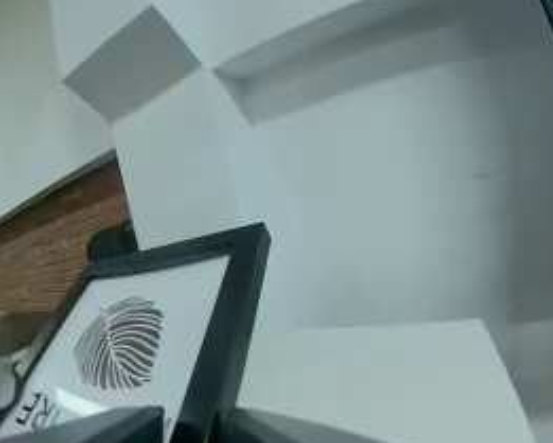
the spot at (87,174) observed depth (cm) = 132.3
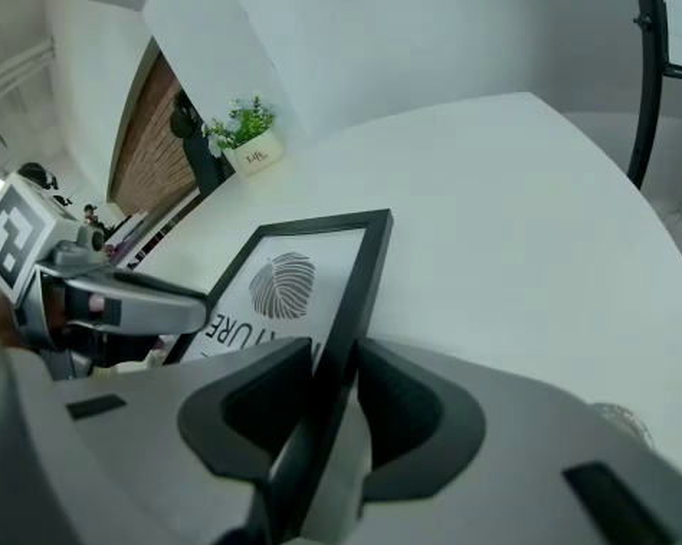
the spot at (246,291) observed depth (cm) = 18.1
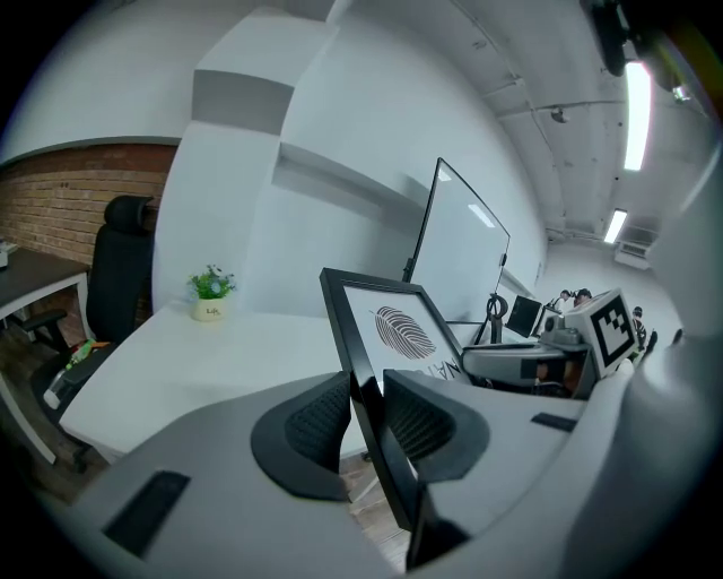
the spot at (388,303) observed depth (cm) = 16.6
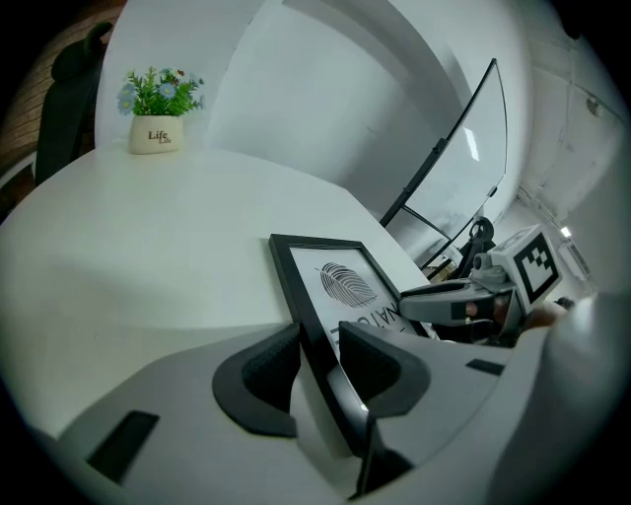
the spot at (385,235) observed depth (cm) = 38.8
